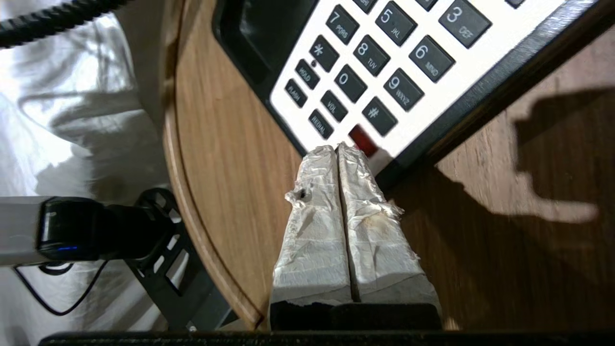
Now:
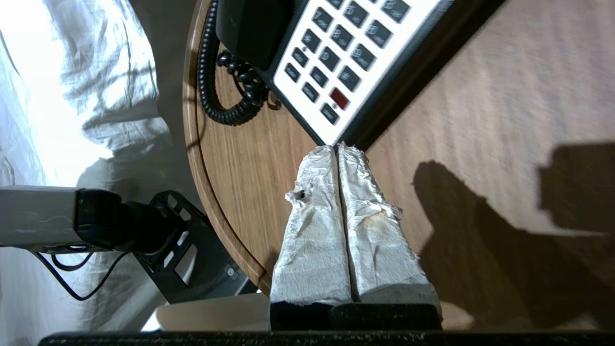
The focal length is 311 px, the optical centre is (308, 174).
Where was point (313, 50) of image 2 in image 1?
[326, 67]
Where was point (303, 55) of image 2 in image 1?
[312, 72]
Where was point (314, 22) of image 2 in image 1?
[330, 27]
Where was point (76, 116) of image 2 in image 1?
[41, 112]
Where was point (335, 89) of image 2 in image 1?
[357, 127]
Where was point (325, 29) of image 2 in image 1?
[345, 39]
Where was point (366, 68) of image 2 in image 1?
[406, 106]
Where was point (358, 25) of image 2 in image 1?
[400, 42]
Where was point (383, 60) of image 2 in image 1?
[434, 101]
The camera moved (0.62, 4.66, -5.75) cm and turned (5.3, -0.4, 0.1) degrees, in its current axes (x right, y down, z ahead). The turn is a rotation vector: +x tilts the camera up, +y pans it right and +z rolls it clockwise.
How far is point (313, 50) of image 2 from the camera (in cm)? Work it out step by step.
In image 1: (326, 67)
Lens distortion: small
Corrected for the turn = (326, 67) rotated by (-5.3, 0.4, -0.1) degrees = (328, 98)
Parallax in y = 98 - 50 = 48 px
Pixels from centre = 98 - 174 = -76 px
Depth = (focal length · move down - pixels from centre · move ahead) / parallax = (311 · 4.66 - (-76) · (-5.75)) / 48 = (1449.26 - 437) / 48 = 1012.26 / 48 = 21.1 cm
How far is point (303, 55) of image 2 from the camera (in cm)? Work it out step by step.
In image 1: (312, 72)
Lens distortion: small
Corrected for the turn = (312, 72) rotated by (-5.3, 0.4, -0.1) degrees = (314, 103)
Parallax in y = 103 - 55 = 48 px
Pixels from centre = 103 - 174 = -71 px
Depth = (focal length · move down - pixels from centre · move ahead) / parallax = (311 · 4.66 - (-71) · (-5.75)) / 48 = (1449.26 - 408.25) / 48 = 1041.01 / 48 = 21.7 cm
